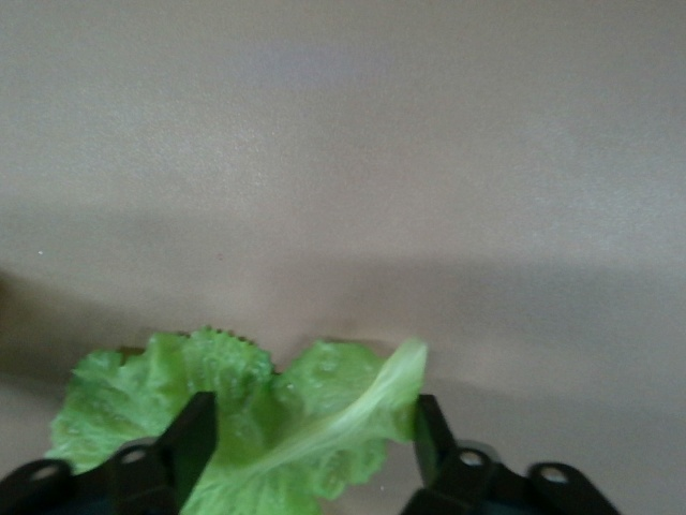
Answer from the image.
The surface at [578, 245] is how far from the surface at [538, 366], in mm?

54 mm

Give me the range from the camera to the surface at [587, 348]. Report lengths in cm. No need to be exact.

18 cm

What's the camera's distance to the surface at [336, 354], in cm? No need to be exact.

16 cm

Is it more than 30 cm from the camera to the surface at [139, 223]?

No

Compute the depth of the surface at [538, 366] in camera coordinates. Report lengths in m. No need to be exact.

0.18 m

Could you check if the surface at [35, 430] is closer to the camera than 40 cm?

Yes

